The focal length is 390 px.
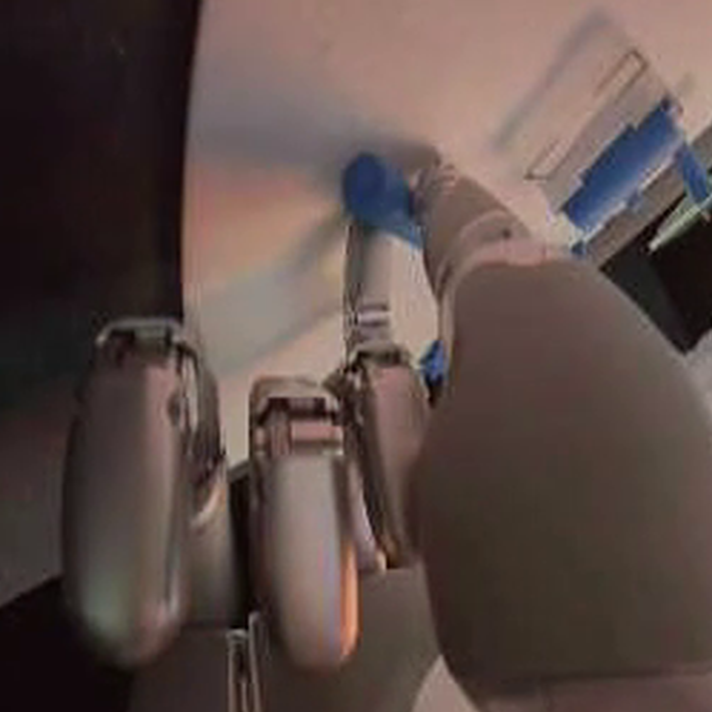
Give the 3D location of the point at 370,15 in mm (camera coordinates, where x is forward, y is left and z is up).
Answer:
(67, 0, 55)

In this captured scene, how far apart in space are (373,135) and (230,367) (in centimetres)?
10.2

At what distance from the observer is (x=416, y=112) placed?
3.81 inches

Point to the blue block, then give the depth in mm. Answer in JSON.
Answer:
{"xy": [621, 167], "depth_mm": 124}

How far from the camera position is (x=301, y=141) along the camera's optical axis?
88 mm

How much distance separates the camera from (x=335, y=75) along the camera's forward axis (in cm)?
7.7

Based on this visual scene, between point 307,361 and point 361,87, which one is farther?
point 307,361

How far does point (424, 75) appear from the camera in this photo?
0.09 m

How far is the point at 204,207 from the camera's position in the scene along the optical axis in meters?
0.09

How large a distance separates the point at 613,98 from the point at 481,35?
0.207ft

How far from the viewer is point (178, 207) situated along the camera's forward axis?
88 mm

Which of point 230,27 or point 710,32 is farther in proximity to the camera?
point 710,32

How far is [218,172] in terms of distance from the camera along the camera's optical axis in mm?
84

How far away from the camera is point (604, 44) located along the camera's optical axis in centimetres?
8.9

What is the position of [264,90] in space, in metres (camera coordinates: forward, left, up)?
(0.072, 0.021, 0.043)

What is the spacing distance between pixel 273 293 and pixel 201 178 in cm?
5.6

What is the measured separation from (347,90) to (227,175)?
3.2 centimetres
